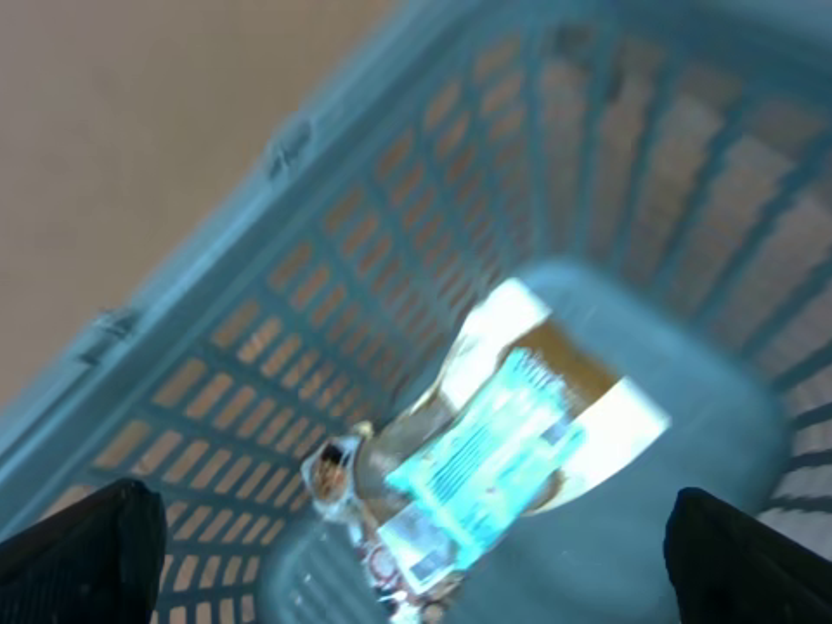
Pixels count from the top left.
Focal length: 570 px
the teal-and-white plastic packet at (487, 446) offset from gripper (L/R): right by 5.2 centimetres
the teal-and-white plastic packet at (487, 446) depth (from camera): 38.0 centimetres
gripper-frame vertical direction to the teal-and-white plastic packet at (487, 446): down
